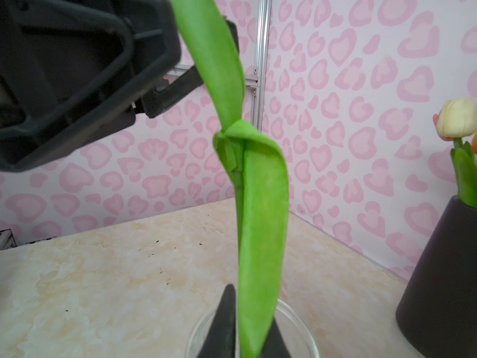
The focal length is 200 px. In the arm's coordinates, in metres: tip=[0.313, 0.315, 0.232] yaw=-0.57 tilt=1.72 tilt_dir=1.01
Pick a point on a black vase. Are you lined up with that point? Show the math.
Black vase: pixel (460, 292)
Where the gripper would land if lowered straight down: (240, 295)
Gap right in the image ≈ 0.279 m
Gap up in the image ≈ 0.119 m
Image right, in the arm's axes = (cos(yaw), sin(yaw)) = (cos(-0.57), sin(-0.57)) = (0.842, -0.540)
Image up, in the arm's axes = (-sin(yaw), cos(yaw)) = (0.540, 0.842)
Move = gap right × image right + gap up × image up = 0.279 × (0.842, -0.540) + 0.119 × (0.540, 0.842) = (0.299, -0.050) m
New position = tip + move = (0.313, 0.315) + (0.299, -0.050) = (0.612, 0.265) m
Distance to move = √(0.299² + (-0.050)²) = 0.303 m
Lined up (within 0.02 m)? 0.303 ≥ 0.02, so no
